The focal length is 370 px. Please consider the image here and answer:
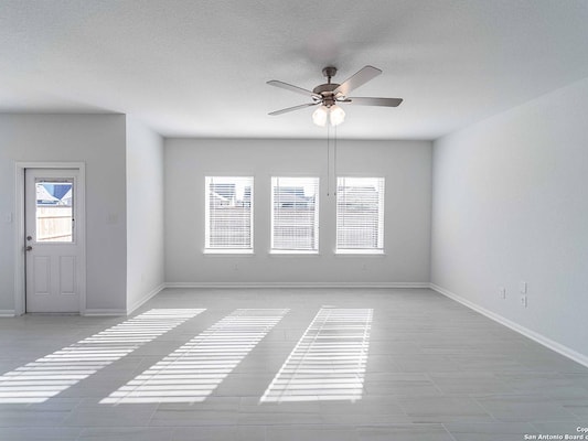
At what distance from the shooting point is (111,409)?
8.09 feet

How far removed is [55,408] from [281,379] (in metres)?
1.63

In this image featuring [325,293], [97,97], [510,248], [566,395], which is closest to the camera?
[566,395]

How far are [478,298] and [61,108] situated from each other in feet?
19.2

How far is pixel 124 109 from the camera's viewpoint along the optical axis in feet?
14.2

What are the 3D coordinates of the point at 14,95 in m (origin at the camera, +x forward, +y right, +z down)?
(3.71, -2.92, -1.31)

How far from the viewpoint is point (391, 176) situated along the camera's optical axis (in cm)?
651

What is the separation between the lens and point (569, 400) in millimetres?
2787

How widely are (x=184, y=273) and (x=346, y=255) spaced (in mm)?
2822

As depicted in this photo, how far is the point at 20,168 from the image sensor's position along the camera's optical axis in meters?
4.48

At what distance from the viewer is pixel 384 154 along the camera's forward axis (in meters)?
6.49

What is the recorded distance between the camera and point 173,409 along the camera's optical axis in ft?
8.21

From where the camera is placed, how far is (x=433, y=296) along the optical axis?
235 inches

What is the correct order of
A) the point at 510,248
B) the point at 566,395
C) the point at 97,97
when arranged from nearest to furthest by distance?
1. the point at 566,395
2. the point at 97,97
3. the point at 510,248

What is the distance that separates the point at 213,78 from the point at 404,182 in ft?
13.8

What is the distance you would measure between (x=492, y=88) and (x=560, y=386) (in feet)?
8.77

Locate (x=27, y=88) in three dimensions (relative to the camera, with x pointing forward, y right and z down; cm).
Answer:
(351, -264, -130)

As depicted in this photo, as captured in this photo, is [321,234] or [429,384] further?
[321,234]

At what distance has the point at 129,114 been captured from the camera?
4.55 m

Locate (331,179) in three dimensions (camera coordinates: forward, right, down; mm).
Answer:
(6457, 642, -718)

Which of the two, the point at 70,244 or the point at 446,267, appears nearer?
the point at 70,244

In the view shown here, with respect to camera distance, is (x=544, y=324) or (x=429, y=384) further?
(x=544, y=324)

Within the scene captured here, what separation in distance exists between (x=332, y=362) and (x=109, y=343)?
7.32 feet
